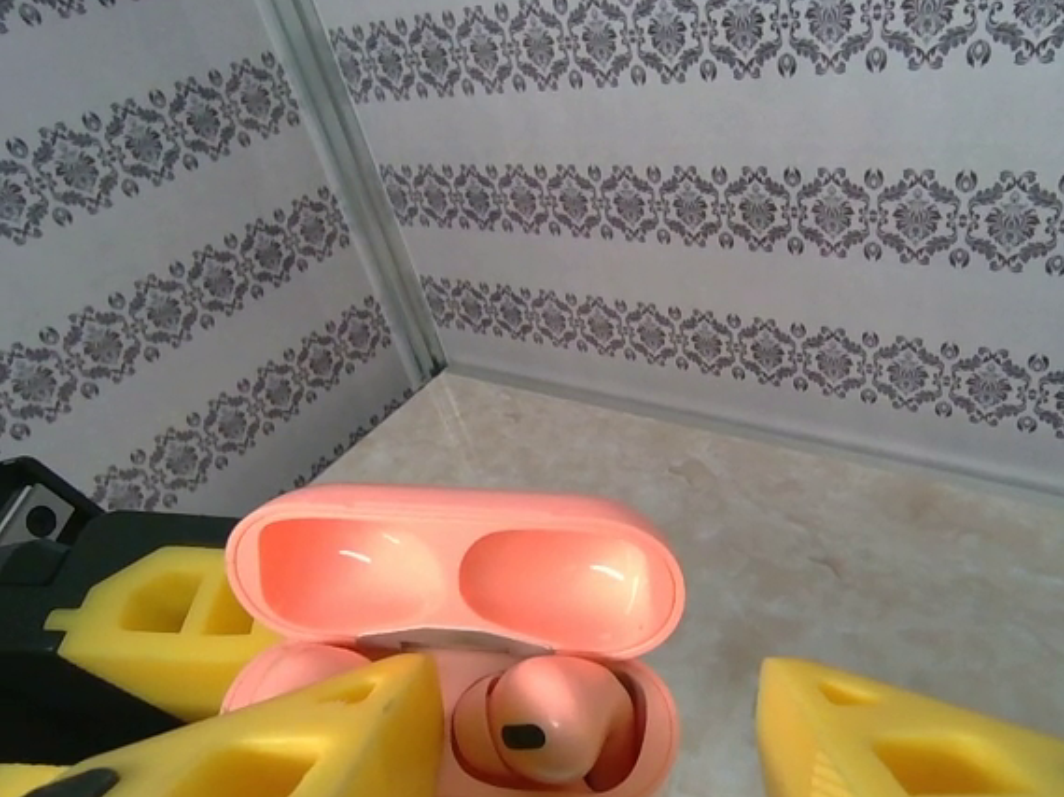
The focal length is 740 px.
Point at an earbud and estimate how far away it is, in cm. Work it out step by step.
Pixel: (549, 721)
Edge pixels: (454, 715), (634, 726)
Size in pixels = √((634 − 454)² + (726 − 715)²) = 180 px
True size ≈ 2.3 cm
Depth = focal length × true size / size in pixels = 740 × 2.3 / 180 = 9.5 cm
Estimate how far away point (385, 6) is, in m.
0.660
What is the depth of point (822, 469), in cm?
62.4
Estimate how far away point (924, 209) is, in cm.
50.8
